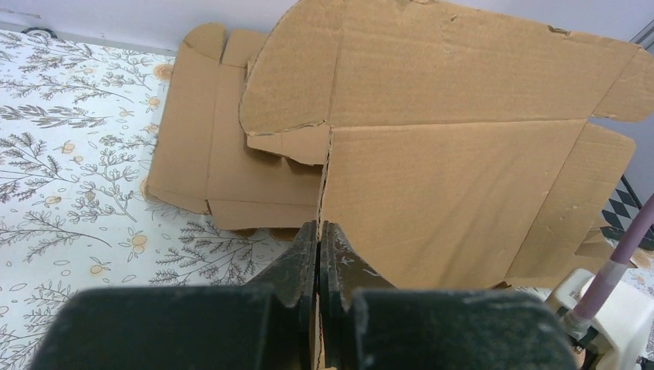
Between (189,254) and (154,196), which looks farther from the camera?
(154,196)

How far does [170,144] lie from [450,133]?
30.8cm

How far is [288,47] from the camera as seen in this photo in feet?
0.40

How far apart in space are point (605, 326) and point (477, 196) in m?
0.11

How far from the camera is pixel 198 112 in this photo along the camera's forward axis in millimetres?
427

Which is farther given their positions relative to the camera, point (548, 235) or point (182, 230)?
point (182, 230)

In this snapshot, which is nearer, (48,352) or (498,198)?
(48,352)

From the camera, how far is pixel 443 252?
262 mm

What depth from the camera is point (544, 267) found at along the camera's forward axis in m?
0.34

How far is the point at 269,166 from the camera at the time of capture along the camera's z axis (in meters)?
0.42

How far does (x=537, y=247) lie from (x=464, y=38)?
0.24 metres

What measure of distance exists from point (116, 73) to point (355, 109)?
1.402ft

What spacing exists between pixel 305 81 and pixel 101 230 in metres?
0.29

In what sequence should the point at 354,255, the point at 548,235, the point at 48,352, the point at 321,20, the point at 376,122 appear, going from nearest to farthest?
the point at 48,352 → the point at 354,255 → the point at 321,20 → the point at 376,122 → the point at 548,235

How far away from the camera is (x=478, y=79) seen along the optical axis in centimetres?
18.6

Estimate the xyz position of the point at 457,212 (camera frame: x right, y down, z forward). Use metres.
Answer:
(0.096, 0.018, 0.245)

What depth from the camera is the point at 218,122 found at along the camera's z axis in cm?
43.6

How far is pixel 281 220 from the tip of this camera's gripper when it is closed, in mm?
219

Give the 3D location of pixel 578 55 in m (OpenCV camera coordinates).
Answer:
(0.154, -0.082, 0.202)

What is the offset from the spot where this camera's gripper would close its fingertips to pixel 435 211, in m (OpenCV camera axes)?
(0.077, -0.003, 0.082)

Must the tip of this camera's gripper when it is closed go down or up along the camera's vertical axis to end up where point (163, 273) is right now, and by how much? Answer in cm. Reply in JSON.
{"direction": "down", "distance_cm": 6.2}

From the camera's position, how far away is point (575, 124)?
24.6 cm

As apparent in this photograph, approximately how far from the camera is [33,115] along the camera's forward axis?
14.49 inches

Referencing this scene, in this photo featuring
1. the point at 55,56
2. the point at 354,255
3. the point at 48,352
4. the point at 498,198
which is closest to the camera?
the point at 48,352

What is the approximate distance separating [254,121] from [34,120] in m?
0.39

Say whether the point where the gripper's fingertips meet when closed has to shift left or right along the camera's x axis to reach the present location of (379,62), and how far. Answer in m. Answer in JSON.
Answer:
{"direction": "right", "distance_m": 0.026}

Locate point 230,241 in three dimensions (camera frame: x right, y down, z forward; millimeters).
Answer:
(-104, 57, 354)
